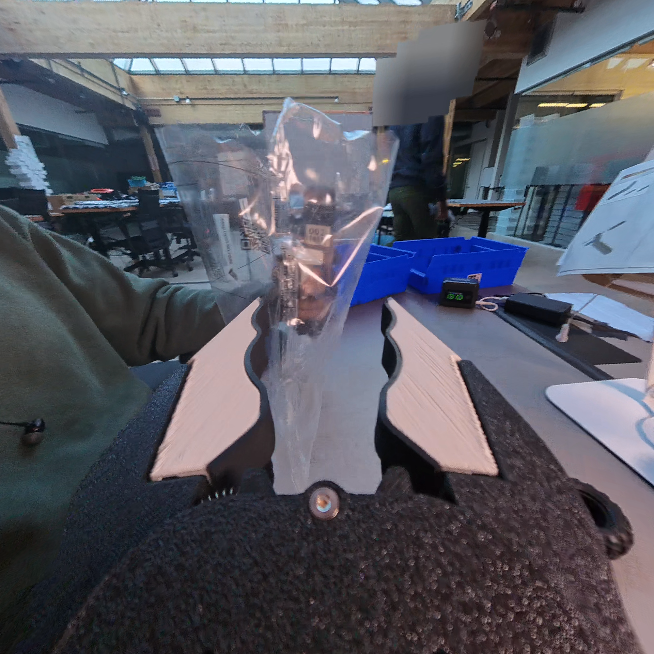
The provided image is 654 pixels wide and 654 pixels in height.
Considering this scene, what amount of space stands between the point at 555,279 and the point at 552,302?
10.489 ft

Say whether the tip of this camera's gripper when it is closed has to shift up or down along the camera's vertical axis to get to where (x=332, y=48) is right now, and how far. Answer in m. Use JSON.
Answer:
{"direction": "up", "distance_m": 4.308}

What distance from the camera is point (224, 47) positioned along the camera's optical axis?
4104 millimetres

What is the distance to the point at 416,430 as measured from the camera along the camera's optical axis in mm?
70

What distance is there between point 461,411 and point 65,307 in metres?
0.406

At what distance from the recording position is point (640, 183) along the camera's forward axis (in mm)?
299

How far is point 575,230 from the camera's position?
4.227 meters

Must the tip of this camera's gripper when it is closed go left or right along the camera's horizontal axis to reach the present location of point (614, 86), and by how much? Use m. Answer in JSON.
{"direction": "right", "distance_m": 3.694}

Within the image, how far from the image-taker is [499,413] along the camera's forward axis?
0.074 meters

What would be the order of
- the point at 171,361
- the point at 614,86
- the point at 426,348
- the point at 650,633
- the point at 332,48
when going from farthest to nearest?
the point at 332,48 → the point at 614,86 → the point at 171,361 → the point at 650,633 → the point at 426,348

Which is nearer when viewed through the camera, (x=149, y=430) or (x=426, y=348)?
(x=149, y=430)

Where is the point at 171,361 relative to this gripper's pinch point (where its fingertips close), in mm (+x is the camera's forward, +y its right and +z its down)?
(410, -318, 85)

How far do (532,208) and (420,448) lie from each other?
21.416ft

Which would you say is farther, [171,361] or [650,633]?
[171,361]

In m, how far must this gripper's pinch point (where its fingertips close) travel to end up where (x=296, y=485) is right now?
0.191

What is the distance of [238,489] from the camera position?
6.8 centimetres

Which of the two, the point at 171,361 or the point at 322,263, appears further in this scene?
the point at 171,361

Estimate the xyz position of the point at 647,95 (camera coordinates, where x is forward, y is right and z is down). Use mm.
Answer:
(3144, 3667, -2649)

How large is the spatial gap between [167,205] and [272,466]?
4205 millimetres

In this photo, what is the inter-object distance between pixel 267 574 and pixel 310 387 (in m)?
0.123

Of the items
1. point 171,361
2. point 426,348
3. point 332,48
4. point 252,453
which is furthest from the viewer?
point 332,48

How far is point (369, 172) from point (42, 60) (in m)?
7.739

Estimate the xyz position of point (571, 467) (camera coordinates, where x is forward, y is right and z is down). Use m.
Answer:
(0.267, 0.238, 0.137)

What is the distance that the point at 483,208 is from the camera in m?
3.056

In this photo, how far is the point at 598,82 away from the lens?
369.9 centimetres

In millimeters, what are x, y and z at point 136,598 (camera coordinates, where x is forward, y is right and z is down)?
(41, -28, 40)

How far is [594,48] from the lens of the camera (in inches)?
140.81
